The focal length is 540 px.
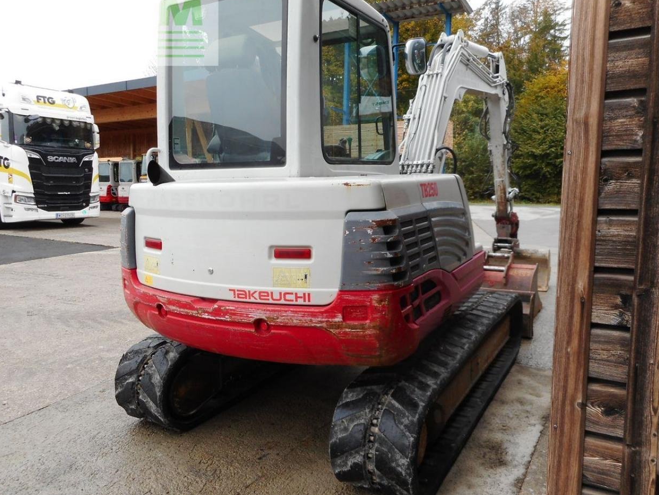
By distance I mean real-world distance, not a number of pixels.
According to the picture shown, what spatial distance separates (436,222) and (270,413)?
1713mm

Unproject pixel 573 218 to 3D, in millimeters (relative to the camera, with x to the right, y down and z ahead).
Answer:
(854, -100, 1874)

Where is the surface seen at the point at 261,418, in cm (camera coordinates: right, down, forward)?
(-45, 113, 355)

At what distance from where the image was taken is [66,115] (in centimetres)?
1413

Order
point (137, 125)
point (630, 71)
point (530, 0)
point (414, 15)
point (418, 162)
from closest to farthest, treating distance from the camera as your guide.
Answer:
point (630, 71) → point (418, 162) → point (414, 15) → point (137, 125) → point (530, 0)

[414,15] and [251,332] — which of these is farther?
[414,15]

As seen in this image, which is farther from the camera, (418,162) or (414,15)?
(414,15)

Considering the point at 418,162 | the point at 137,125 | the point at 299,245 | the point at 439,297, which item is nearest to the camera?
the point at 299,245

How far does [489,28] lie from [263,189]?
35763mm

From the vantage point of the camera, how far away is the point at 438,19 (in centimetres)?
2528

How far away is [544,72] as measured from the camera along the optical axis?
30.1 metres

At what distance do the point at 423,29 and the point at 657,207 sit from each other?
25.2m

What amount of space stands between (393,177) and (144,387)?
1.96m

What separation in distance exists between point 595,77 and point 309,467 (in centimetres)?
236

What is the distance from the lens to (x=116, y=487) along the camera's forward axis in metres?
2.79

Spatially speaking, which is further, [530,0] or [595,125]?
[530,0]

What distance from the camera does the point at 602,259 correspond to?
186 centimetres

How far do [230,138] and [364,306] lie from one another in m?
1.23

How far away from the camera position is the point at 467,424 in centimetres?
324

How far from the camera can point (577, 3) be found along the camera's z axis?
1.83 metres

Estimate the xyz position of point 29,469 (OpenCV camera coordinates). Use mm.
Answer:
(-1648, 1219, 2976)

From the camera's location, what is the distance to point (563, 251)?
6.23 ft

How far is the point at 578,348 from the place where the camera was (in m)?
1.91
